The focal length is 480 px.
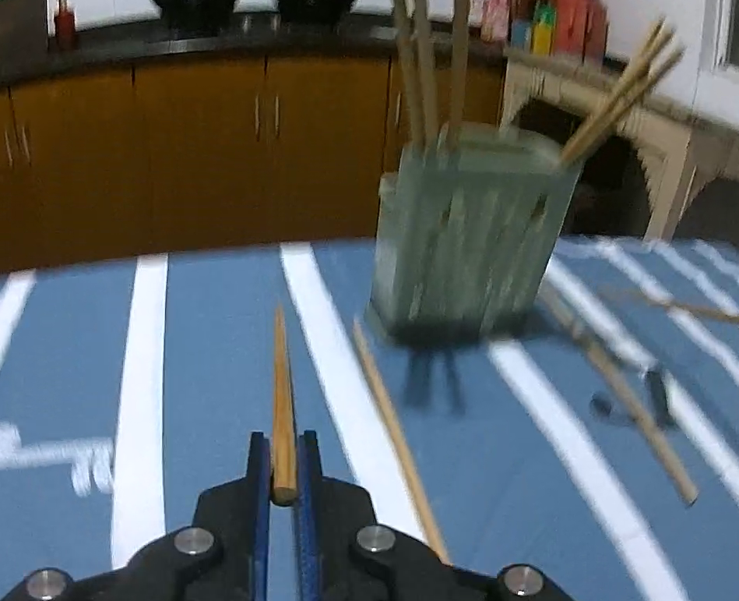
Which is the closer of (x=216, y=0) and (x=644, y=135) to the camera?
(x=644, y=135)

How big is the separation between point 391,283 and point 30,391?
0.845ft

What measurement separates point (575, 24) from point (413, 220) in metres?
1.909

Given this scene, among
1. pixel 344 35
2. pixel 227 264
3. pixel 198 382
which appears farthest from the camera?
pixel 344 35

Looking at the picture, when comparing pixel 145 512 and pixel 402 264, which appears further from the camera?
pixel 402 264

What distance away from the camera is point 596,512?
0.239 m

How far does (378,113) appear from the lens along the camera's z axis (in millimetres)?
1419

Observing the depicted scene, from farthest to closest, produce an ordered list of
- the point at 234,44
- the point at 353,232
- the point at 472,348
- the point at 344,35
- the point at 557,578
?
the point at 353,232
the point at 344,35
the point at 234,44
the point at 472,348
the point at 557,578

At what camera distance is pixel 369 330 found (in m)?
0.355

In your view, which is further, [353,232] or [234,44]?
[353,232]

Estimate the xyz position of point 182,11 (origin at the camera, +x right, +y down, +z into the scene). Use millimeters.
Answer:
(-538, -924, 1221)

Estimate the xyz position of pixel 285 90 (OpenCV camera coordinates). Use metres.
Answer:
(-0.224, -0.617, 1.288)

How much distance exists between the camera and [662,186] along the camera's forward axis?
0.914 m

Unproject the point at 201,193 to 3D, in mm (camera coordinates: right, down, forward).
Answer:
(-506, -335, 1380)

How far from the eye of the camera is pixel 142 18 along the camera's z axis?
1430 mm

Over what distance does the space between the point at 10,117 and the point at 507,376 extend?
56.10 inches

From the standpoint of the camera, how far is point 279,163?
1.412m

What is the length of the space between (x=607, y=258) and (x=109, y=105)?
126.9cm

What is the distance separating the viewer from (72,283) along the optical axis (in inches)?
14.18

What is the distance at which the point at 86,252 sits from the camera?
134.4 cm

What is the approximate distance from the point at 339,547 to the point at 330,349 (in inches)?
10.13

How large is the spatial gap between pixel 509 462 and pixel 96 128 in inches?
53.42

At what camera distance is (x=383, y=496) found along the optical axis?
0.238 metres
